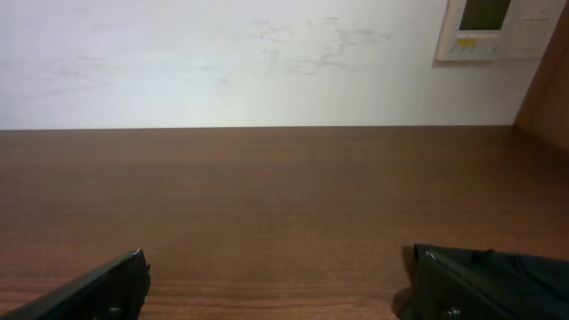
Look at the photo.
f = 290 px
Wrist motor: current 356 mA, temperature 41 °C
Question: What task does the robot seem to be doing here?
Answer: It seems to be getting ready to handle a piece of dark cloth.

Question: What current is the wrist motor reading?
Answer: 356 mA

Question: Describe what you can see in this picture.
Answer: A brown wooden surface with a dark piece of cloth at the lower right, black gripper fingers in the bottom corners, and a white wall behind with a small panel with a screen on it.

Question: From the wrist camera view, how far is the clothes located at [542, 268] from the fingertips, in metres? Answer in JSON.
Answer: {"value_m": 0.328}

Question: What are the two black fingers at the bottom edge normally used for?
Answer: Gripping and picking things up

